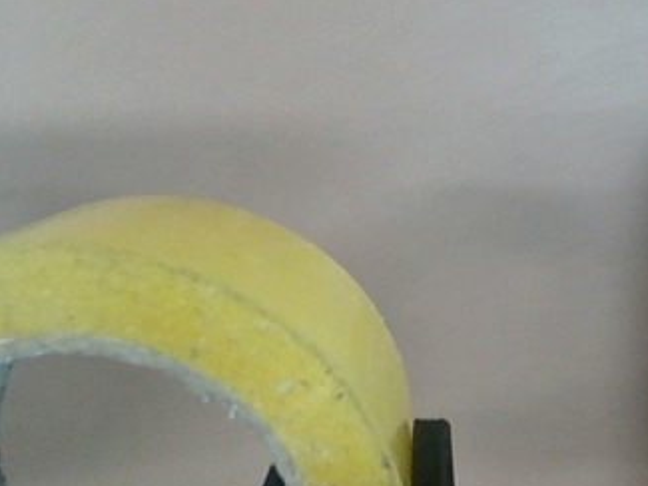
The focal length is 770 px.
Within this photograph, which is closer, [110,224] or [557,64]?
[110,224]

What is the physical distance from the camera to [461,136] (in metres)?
0.294

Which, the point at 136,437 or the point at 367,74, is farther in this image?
the point at 136,437

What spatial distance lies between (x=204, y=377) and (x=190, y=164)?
7.68 inches

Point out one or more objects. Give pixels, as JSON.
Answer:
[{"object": "tape", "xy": [112, 359]}]

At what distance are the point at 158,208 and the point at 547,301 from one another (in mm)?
201

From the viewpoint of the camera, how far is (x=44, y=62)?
297 millimetres

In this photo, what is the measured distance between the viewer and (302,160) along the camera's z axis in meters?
0.299

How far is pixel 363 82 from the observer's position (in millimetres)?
292

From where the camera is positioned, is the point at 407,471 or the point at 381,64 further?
the point at 381,64

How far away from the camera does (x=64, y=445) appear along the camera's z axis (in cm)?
32.5

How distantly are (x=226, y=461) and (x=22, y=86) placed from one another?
0.165m

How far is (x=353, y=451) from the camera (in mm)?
119

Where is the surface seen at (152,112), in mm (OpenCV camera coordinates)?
(-64, -50, 298)

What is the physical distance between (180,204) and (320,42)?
159mm

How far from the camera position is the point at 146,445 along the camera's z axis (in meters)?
0.324

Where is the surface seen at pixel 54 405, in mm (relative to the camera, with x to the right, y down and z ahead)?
(-104, 63, 322)

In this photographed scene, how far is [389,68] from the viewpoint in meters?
0.291
